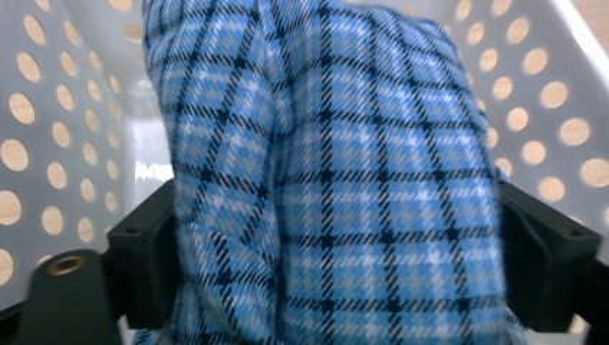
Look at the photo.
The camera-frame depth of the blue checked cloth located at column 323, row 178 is 5.5 cm.
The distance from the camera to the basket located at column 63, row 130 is 10.2 cm.
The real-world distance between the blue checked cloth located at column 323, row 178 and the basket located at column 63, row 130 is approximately 9.7 cm.
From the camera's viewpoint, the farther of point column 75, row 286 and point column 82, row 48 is point column 82, row 48.
